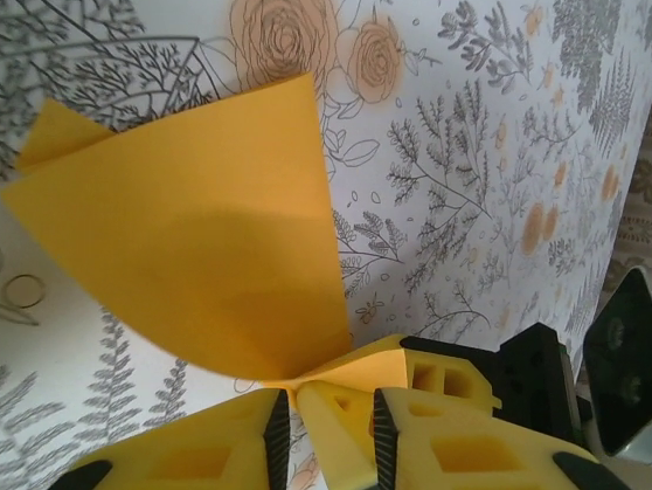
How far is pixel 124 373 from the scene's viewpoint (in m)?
0.11

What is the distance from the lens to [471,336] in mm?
288

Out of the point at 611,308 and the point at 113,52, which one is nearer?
the point at 113,52

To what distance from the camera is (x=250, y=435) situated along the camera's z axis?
7.0 cm

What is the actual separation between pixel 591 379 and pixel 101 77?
161 millimetres

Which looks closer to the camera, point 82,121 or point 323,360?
point 82,121

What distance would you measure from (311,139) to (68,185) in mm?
70

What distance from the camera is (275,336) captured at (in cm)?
14.9

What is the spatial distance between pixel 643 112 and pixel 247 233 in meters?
0.59

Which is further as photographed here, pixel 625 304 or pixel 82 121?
pixel 625 304

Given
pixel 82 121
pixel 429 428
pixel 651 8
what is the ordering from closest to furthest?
pixel 429 428 < pixel 82 121 < pixel 651 8

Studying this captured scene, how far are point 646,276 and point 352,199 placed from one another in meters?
0.09

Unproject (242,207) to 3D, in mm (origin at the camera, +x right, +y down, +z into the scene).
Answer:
(-23, -10, 126)

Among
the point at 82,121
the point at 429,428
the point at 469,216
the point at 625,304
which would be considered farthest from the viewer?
the point at 469,216

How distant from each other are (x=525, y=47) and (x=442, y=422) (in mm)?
237

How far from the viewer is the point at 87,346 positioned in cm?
10.5

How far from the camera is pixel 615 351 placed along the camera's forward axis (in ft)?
0.44

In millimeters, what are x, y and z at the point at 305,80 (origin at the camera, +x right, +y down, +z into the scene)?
(-6, -48, 131)

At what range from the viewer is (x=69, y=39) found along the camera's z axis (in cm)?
8.8

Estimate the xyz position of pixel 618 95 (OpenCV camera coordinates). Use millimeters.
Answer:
(277, -141, 427)

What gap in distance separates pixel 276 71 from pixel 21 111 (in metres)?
0.07

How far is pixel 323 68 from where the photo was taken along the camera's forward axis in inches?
5.48

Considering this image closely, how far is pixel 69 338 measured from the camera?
4.00 inches
